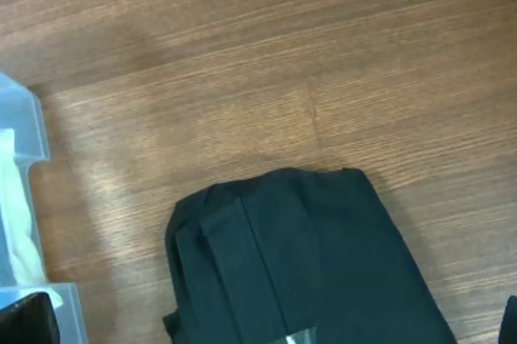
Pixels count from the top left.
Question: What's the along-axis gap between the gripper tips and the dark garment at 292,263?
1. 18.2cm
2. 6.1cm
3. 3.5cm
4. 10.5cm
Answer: 1. 18.2cm

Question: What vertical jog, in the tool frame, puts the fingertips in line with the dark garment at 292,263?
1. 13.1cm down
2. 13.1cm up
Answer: 1. 13.1cm down

